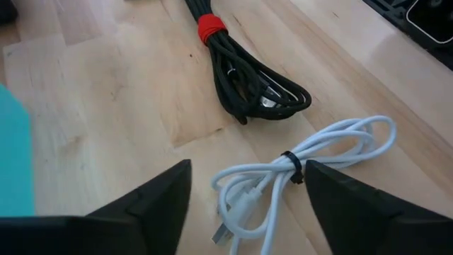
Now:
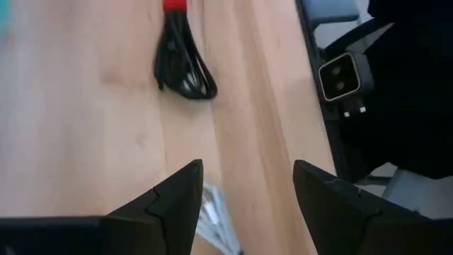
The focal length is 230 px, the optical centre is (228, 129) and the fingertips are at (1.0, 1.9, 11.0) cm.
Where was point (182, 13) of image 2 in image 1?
[223, 32]
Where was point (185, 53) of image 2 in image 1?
[251, 70]
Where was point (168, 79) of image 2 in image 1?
[243, 107]
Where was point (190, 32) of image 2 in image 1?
[242, 47]
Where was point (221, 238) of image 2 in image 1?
out of view
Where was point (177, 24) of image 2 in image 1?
[225, 45]
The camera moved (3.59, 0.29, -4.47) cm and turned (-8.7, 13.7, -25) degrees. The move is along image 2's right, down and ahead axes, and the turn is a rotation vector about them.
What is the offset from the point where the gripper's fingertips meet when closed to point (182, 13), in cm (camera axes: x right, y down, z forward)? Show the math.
In image 1: (223, 32)
Lens distortion: small
Corrected for the turn = (223, 32) rotated by (8.7, -13.7, 25) degrees = (220, -17)
Disparity in x = 220 - 182 = 38 px
Pixels from centre = 220 - 228 = -8 px
Depth = (focal length * move right - pixels from centre * move ahead) / disparity = (230 * 3.59 - (-8) * (-4.47)) / 38 = (825.7 - 35.76) / 38 = 789.94 / 38 = 20.8 cm
Right of the camera = (x - centre x) * depth / focal length = (182 - 228) * 20.8 / 230 = -4.2 cm
Down from the camera = (y - centre y) * depth / focal length = (13 - 129) * 20.8 / 230 = -10.5 cm
From the fingertips = (right, down, depth) - fingertips = (-4.2, -10.5, 20.8) - (1.0, 1.9, 11.0) = (-5.2, -12.4, 9.8) cm
Between the fingers? no
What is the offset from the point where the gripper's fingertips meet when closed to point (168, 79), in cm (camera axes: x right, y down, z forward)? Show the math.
In image 1: (243, 107)
Lens distortion: small
Corrected for the turn = (243, 107) rotated by (8.7, -13.7, 25) degrees = (205, 68)
Disparity in x = 205 - 168 = 37 px
Pixels from centre = 205 - 228 = -23 px
Depth = (focal length * move right - pixels from centre * move ahead) / disparity = (230 * 3.59 - (-23) * (-4.47)) / 37 = (825.7 - 102.81) / 37 = 722.89 / 37 = 19.5 cm
Right of the camera = (x - centre x) * depth / focal length = (168 - 228) * 19.5 / 230 = -5.1 cm
Down from the camera = (y - centre y) * depth / focal length = (79 - 129) * 19.5 / 230 = -4.2 cm
From the fingertips = (right, down, depth) - fingertips = (-5.1, -4.2, 19.5) - (1.0, 1.9, 11.0) = (-6.1, -6.1, 8.5) cm
Between the fingers? no
